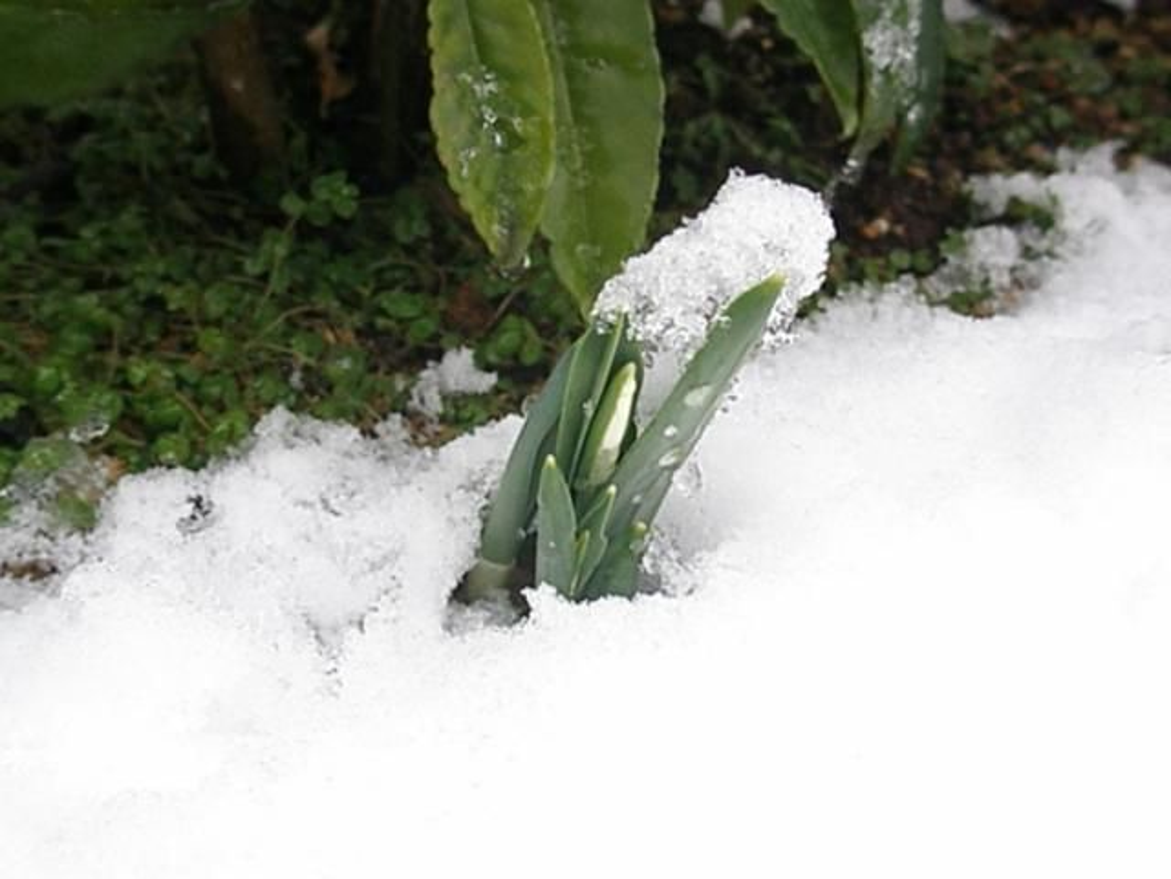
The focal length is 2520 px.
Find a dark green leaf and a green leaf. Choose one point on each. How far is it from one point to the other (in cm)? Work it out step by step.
Dark green leaf: at (555, 531), depth ≈ 63.8 cm
Green leaf: at (690, 405), depth ≈ 62.3 cm
Gap in the image plane ≈ 4.6 cm
Depth gap = 63.8 - 62.3 = 1.5 cm
Total distance = √(gap in the image plane² + depth gap²) = √(4.6² + 1.5²) = 4.8 cm
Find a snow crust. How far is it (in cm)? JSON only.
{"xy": [723, 262], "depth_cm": 64.5}
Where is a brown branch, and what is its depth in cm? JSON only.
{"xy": [240, 97], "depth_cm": 85.8}
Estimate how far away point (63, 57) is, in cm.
75.3
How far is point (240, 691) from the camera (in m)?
0.668
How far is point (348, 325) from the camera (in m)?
0.838
